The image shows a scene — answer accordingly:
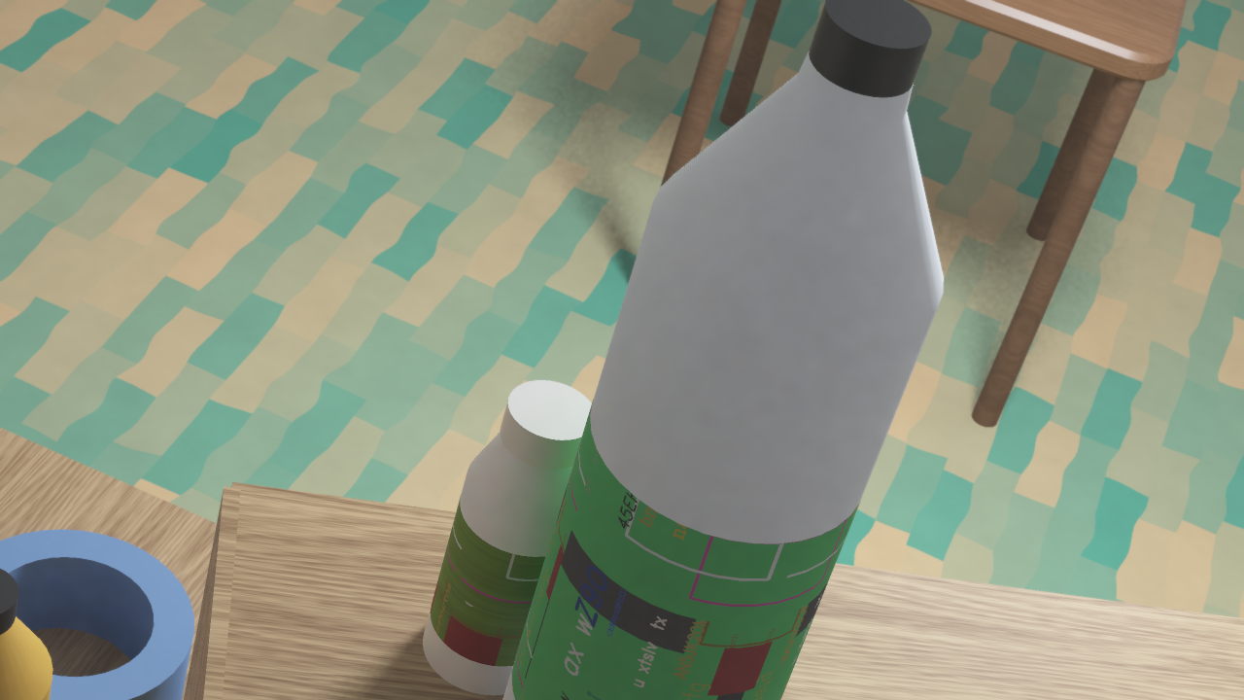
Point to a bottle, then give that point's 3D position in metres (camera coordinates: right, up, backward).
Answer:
(745,387), at (0.035, -0.011, -0.700)

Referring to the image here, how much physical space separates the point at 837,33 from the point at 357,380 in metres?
1.76

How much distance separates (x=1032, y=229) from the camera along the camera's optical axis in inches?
113.13

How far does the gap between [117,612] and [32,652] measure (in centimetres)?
16.2

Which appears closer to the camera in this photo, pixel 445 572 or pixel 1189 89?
pixel 445 572

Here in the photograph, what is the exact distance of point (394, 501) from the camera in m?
2.27

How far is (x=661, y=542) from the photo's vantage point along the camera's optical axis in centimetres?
74.1

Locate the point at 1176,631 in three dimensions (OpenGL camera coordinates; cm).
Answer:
(22.1, -11.2, -99.3)

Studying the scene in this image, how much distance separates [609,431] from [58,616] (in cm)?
53.6

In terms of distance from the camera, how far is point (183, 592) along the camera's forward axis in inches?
46.14

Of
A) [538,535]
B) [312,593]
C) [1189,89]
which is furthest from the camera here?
[1189,89]

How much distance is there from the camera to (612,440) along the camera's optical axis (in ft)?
2.43

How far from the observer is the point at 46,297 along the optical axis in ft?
7.81

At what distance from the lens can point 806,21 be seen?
314.4 centimetres

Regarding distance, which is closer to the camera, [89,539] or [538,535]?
[538,535]

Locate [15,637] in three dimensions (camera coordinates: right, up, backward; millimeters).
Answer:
(-248, -117, -1016)

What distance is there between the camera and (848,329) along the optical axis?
27.15 inches

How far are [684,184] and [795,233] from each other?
4.3 cm
